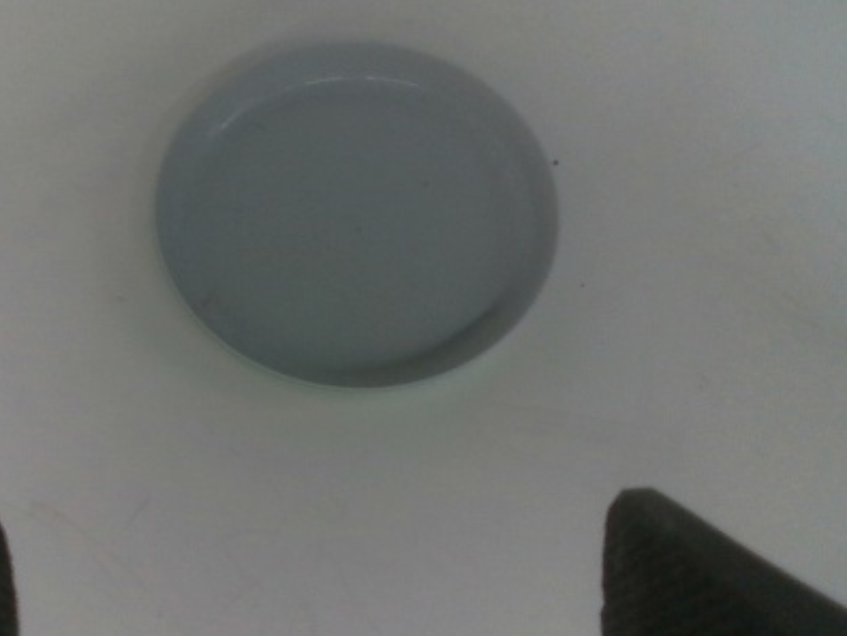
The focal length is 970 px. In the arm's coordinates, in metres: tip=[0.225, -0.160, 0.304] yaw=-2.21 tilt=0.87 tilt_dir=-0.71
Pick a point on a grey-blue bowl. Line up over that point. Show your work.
Grey-blue bowl: at (356, 215)
Spot straight below the gripper: below the picture
Error right in the picture ~ 0.054 m
Error up in the picture ~ 0.249 m
Picture right, in the arm's axes = (cos(yaw), sin(yaw)) = (cos(-2.21), sin(-2.21)) = (-0.597, -0.803)
Picture up, in the arm's axes = (-sin(yaw), cos(yaw)) = (0.803, -0.597)
Move = error right * picture right + error up * picture up = 0.054 * (-0.597, -0.803) + 0.249 * (0.803, -0.597) = (0.168, -0.192) m
New position = tip + move = (0.225, -0.160) + (0.168, -0.192) = (0.393, -0.352) m
Length of the move = sqrt(0.168**2 + (-0.192)**2) = 0.255 m
Lined up already (within 0.02 m)? 0.255 >= 0.02, so no
